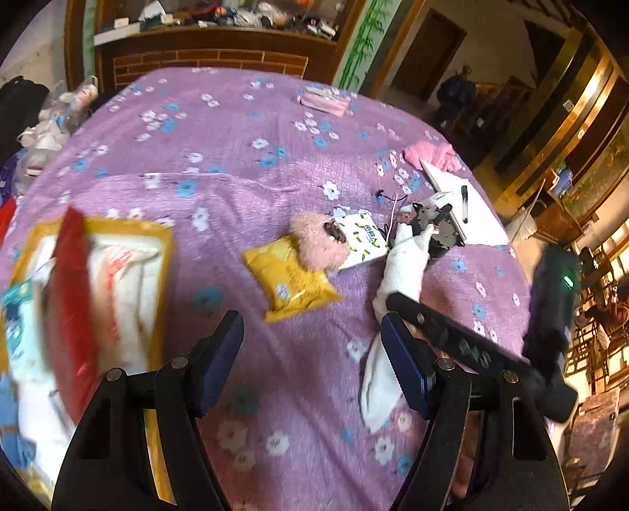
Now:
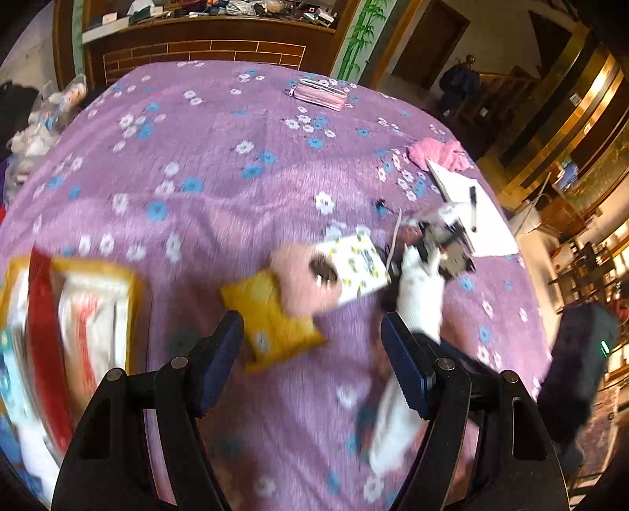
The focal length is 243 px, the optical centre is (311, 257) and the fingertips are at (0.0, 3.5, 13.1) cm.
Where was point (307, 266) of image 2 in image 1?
[322, 226]
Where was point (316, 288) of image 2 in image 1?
[330, 244]
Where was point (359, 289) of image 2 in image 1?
[363, 255]
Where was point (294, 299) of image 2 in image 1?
[311, 252]
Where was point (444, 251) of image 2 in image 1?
[436, 227]
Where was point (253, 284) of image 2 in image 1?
[273, 247]
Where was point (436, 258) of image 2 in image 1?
[428, 232]
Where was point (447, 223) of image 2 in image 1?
[438, 206]
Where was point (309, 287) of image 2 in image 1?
[324, 242]
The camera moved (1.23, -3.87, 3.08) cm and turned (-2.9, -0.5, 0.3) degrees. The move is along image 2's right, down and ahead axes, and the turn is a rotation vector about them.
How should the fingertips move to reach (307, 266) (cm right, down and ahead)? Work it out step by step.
Same point in image 1: (322, 226)
Lens distortion: small
Without the rotation = (322, 226) rotated by (2.9, 0.5, -0.3) degrees = (324, 213)
Shift in y = 213 - 266 = -53 px
Pixels from centre = 213 - 257 = -44 px
Depth = (focal length * move down - pixels from centre * move ahead) / shift = (243 * (-3.87) - (-44) * 3.08) / (-53) = (-940.41 - (-135.52)) / (-53) = -804.89 / (-53) = 15.2 cm
Right of the camera = (x - centre x) * depth / focal length = (307 - 311) * 15.2 / 243 = -0.3 cm
Down from the camera = (y - centre y) * depth / focal length = (266 - 257) * 15.2 / 243 = 0.6 cm
Offset = (right, down, depth) - fingertips = (-0.3, 0.6, 15.2) - (0.0, 3.5, 13.1) = (-0.3, -2.9, 2.1) cm
Between the fingers? no
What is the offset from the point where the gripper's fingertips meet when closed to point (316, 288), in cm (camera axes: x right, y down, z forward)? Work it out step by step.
Same point in image 1: (330, 244)
Lens distortion: small
Without the rotation = (330, 244) rotated by (2.9, 0.5, -0.3) degrees = (332, 232)
Shift in y = 232 - 288 = -56 px
Pixels from centre = 232 - 257 = -25 px
Depth = (focal length * move down - pixels from centre * move ahead) / shift = (243 * (-3.87) - (-25) * 3.08) / (-56) = (-940.41 - (-77)) / (-56) = -863.41 / (-56) = 15.4 cm
Right of the camera = (x - centre x) * depth / focal length = (316 - 311) * 15.4 / 243 = 0.3 cm
Down from the camera = (y - centre y) * depth / focal length = (288 - 257) * 15.4 / 243 = 2.0 cm
Offset = (right, down, depth) - fingertips = (0.3, 2.0, 15.4) - (0.0, 3.5, 13.1) = (0.3, -1.5, 2.3) cm
Between the fingers? no
